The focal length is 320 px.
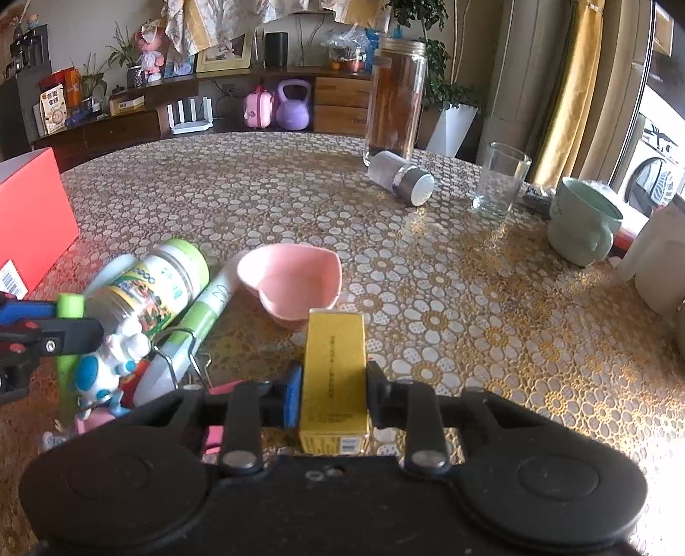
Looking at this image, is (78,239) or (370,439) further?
(78,239)

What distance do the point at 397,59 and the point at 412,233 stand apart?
0.213 meters

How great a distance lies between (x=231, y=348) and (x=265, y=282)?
2.07 inches

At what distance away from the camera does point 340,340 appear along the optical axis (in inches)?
5.36

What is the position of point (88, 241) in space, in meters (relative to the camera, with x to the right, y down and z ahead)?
(-0.246, -0.039, 0.239)

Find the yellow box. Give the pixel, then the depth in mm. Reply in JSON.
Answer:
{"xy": [334, 372], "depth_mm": 124}

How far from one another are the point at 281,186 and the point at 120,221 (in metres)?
0.176

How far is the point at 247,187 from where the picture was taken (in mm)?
320

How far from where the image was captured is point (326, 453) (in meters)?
0.114

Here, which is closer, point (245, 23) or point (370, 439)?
point (370, 439)

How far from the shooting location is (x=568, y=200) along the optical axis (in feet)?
0.844

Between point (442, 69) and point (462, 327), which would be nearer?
point (462, 327)

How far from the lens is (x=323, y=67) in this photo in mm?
1476

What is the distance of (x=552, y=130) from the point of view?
1.123m

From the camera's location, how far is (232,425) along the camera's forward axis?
0.067 m

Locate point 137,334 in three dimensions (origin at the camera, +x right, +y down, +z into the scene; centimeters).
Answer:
(-9.8, 2.6, 13.0)

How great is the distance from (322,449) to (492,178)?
12.62 inches

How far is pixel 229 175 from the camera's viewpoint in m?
0.341
